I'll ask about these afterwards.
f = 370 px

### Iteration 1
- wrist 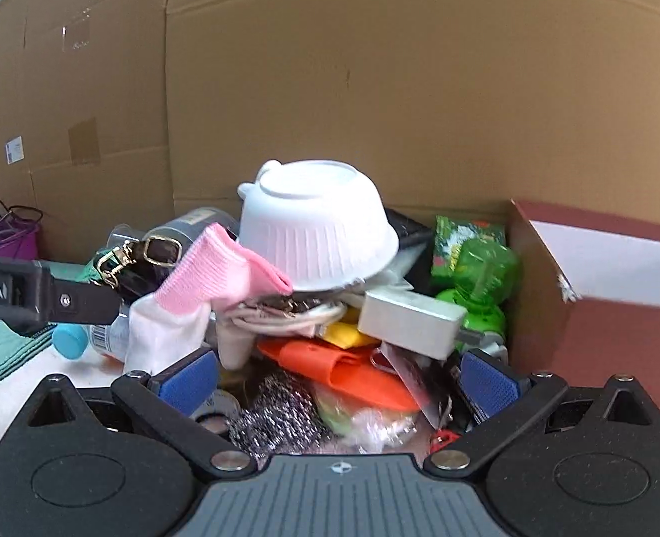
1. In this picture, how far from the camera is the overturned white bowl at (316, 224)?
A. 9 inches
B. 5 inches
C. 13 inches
A.

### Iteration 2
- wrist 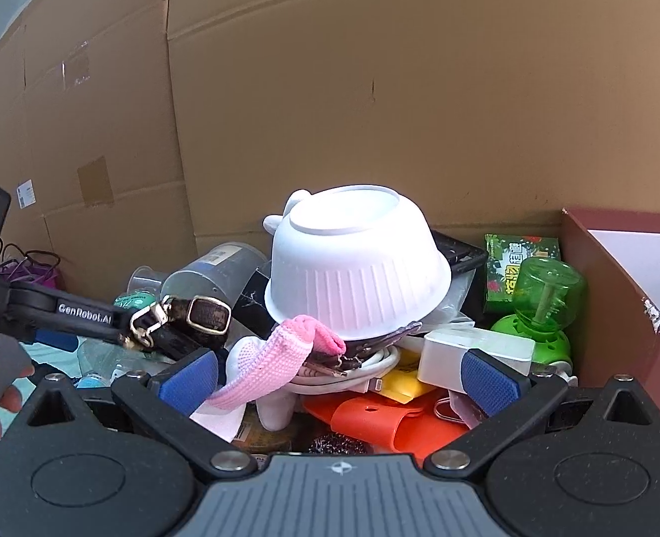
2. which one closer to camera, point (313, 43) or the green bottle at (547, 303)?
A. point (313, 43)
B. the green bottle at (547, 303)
B.

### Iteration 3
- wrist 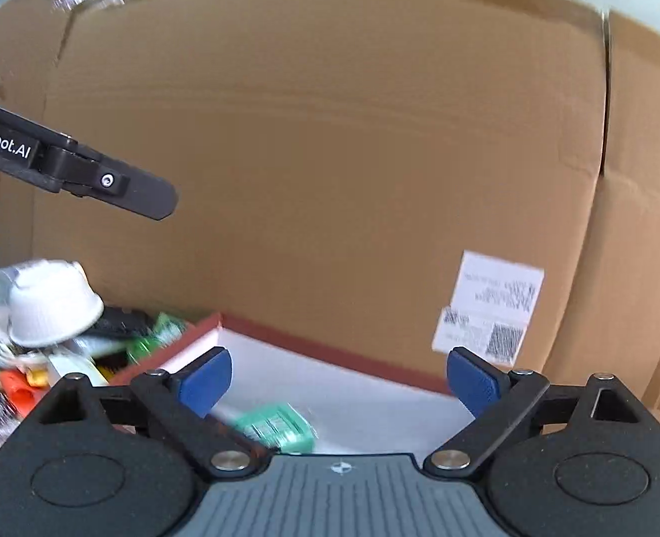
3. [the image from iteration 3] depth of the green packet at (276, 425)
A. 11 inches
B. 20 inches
A.
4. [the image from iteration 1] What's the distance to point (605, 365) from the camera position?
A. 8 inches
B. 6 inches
B.
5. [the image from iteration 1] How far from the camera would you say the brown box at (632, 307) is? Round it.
5 inches
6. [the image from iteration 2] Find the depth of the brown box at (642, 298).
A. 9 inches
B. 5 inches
B.
